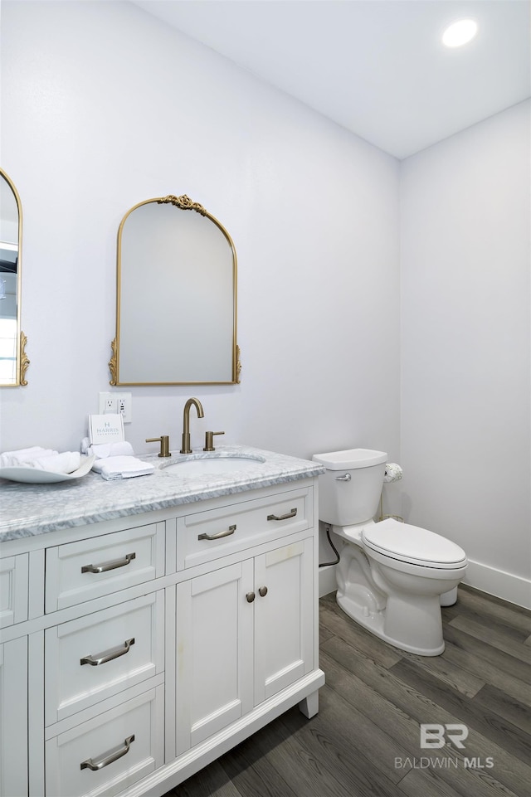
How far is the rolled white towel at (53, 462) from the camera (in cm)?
110.4
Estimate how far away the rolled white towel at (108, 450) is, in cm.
133.3
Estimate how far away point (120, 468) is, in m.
1.185
